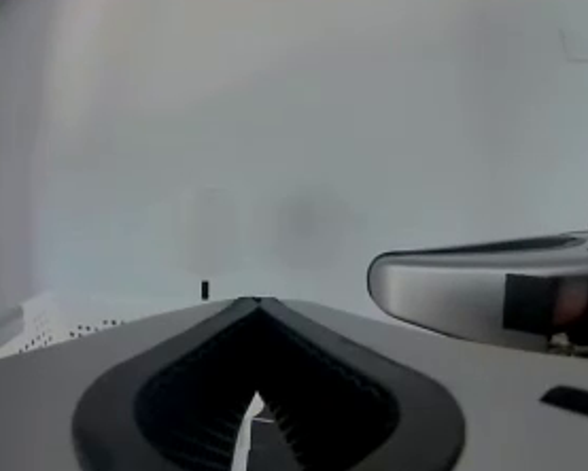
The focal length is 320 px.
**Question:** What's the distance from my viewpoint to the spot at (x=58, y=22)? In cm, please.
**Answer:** About 86.5 centimetres from the camera.

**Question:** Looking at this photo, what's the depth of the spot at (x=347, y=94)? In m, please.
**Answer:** Around 0.730 metres.

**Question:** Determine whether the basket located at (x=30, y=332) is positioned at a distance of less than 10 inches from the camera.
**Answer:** Nope

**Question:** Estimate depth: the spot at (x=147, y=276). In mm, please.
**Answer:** About 952 millimetres from the camera.

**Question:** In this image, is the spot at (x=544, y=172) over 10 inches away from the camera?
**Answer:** Yep

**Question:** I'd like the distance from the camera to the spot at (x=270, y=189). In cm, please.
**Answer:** The depth is 81.7 centimetres.

